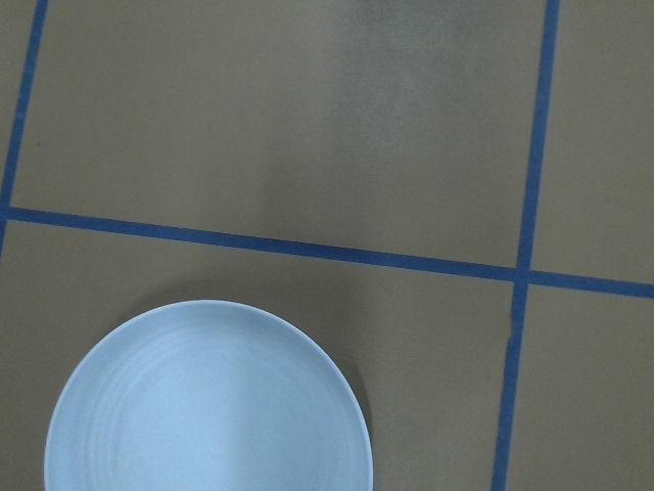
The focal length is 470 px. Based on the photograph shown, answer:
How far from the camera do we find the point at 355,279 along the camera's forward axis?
349 millimetres

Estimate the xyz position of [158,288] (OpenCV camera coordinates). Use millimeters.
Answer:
(-129, 34, 360)

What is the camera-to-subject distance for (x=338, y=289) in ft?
1.147

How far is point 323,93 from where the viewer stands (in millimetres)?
359

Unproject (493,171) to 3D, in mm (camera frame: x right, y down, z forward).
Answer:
(120, -53, 345)

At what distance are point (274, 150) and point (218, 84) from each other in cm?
6.9

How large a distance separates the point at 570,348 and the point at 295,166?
0.238 m

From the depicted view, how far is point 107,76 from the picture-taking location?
37.2cm

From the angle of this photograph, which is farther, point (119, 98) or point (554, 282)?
point (119, 98)

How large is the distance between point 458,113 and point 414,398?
0.693 feet

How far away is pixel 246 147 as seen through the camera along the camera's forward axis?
0.361 meters

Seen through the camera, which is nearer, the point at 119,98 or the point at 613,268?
the point at 613,268

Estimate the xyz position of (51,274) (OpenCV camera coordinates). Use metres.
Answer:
(-0.215, 0.024, 0.367)

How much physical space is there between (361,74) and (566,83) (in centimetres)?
15.0

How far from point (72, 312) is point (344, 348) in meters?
0.212

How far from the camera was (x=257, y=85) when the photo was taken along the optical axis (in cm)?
36.3

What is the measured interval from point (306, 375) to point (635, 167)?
10.96 inches

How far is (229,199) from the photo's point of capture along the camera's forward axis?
35.9cm

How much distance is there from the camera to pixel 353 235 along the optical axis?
35.1cm

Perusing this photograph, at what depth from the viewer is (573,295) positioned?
33.6 cm
